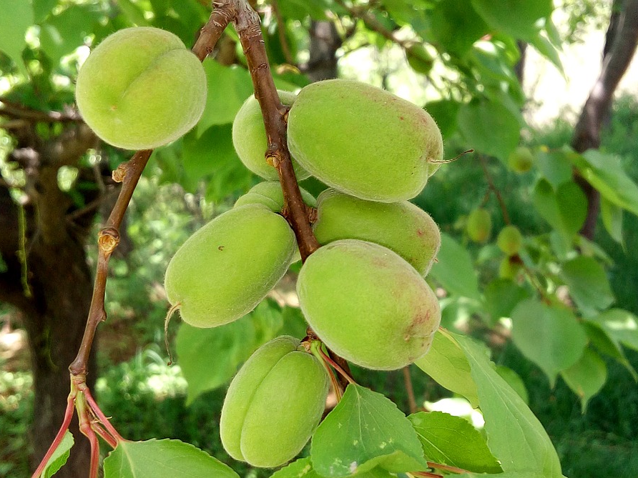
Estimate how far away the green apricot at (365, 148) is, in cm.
23.4
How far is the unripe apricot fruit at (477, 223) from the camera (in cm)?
77.2
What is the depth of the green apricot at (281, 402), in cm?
23.8
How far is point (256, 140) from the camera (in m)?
0.272
